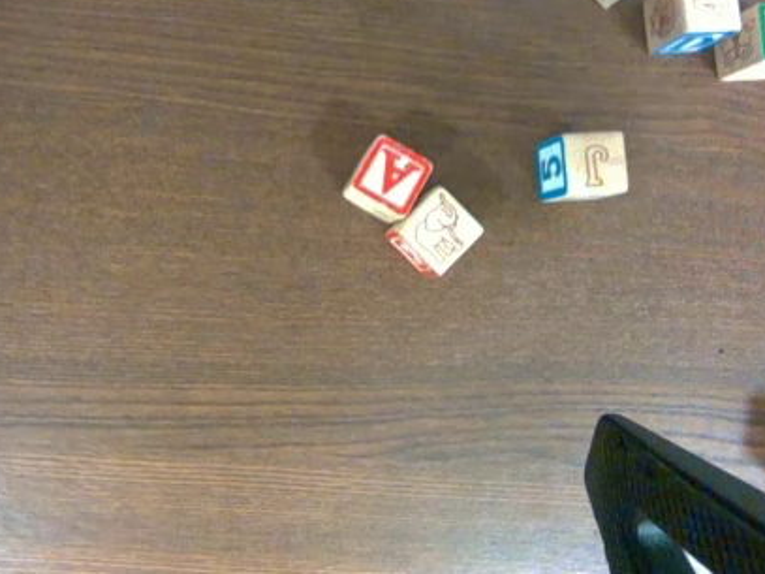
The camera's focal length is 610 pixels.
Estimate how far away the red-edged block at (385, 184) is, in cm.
28.4
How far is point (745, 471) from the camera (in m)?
0.32
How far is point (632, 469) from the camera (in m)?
0.08
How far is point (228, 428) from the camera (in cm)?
30.3
